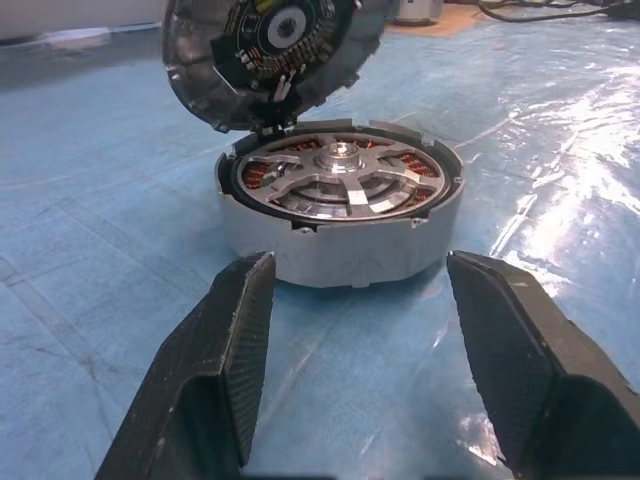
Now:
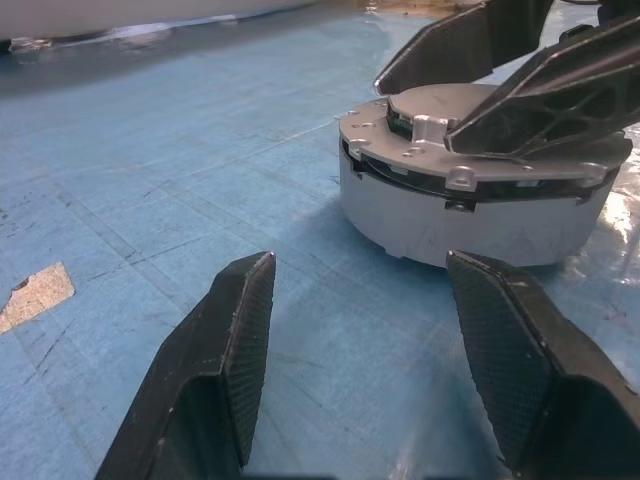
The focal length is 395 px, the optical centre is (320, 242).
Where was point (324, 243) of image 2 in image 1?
[208, 260]
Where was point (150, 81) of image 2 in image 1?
[74, 91]
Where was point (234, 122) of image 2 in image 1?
[150, 136]
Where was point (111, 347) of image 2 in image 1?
out of view
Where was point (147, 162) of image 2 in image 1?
[51, 178]
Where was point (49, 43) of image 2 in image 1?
out of view
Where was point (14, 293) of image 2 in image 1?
out of view
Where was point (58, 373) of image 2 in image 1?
out of view
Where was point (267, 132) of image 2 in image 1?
[180, 147]
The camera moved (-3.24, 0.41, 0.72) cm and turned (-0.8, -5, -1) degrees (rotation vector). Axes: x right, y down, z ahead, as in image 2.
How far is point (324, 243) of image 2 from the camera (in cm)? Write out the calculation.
Same point in image 1: (208, 260)
Lens distortion: small
With the camera's turn undone = (208, 260) rotated by (0.8, 5, 1) degrees = (244, 253)
Parallax in x = 244 - 324 = -80 px
Pixels from centre = 244 - 320 = -76 px
Depth = (focal length * move right - pixels from centre * move ahead) / parallax = (395 * (-3.24) - (-76) * 0.72) / (-80) = (-1279.8 - (-54.72)) / (-80) = -1225.08 / (-80) = 15.3 cm
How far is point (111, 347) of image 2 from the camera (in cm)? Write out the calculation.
Same point in image 1: out of view, so can't triangulate
Depth: about 11.8 cm
